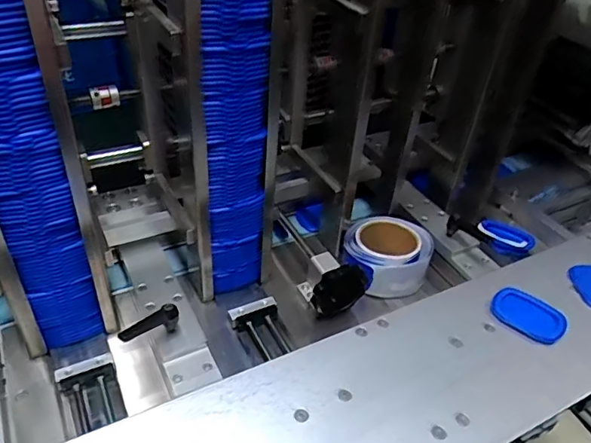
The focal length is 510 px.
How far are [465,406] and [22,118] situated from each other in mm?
485

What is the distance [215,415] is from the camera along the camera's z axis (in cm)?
48.3

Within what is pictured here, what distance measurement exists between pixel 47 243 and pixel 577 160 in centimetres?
85.3

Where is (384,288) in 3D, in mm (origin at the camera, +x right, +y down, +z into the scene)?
(115, 87, 666)

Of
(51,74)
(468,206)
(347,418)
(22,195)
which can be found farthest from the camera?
(468,206)

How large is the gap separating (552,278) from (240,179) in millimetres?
465

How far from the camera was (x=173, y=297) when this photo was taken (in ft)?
1.901

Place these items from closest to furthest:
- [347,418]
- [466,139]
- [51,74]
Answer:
1. [51,74]
2. [347,418]
3. [466,139]

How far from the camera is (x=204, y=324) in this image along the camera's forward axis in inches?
24.97

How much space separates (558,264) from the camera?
28.30 inches

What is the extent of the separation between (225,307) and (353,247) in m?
0.183

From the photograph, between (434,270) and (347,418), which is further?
(434,270)

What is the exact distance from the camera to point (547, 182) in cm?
97.8

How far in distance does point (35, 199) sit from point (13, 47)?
5.34 inches

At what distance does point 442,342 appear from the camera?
1.885ft

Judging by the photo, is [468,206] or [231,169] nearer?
[231,169]

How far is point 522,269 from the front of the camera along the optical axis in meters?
0.718

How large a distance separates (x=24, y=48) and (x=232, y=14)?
165mm

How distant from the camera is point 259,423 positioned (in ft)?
1.578

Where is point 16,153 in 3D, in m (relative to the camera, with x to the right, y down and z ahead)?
(-0.229, -0.056, 0.421)

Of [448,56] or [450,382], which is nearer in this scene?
[450,382]

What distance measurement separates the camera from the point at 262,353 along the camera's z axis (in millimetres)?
592

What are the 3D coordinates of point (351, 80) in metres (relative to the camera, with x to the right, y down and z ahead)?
(0.064, -0.159, 0.579)
